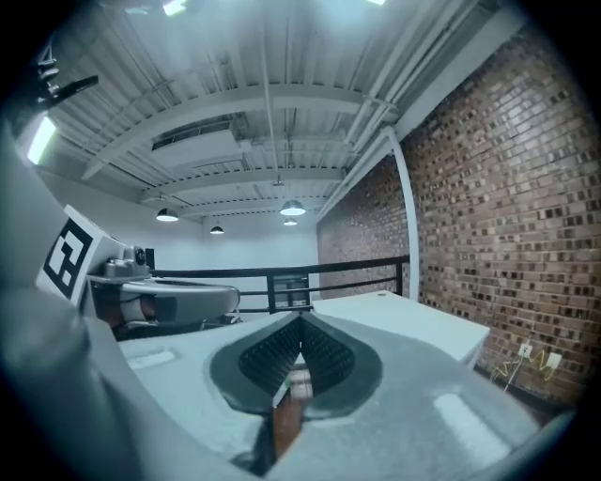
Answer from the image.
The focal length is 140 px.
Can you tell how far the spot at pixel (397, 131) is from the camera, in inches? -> around 52.9 inches
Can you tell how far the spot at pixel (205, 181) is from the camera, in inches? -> around 110.9 inches
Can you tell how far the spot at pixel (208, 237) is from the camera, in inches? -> around 192.1 inches
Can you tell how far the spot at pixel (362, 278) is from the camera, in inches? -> around 105.6 inches
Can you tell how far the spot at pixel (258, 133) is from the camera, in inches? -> around 75.5 inches
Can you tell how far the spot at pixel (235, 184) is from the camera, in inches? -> around 116.5 inches
